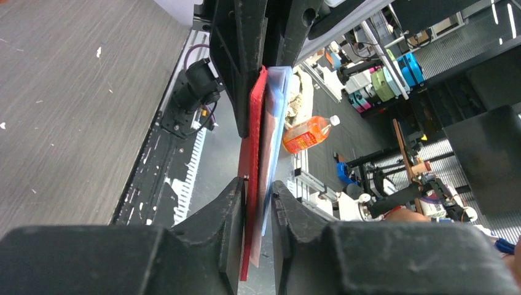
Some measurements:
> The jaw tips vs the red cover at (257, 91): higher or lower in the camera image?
lower
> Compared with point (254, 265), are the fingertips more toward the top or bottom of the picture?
top
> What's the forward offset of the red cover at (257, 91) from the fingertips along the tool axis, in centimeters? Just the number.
1.1
